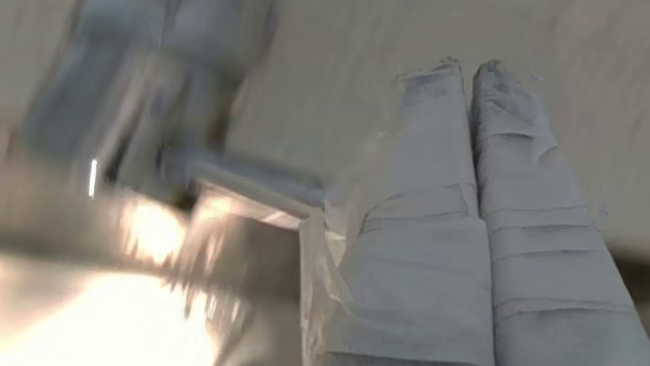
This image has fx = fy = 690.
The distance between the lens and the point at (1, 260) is 0.424 m.
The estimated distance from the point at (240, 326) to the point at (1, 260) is 0.143 m.
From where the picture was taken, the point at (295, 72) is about 0.260 m away.
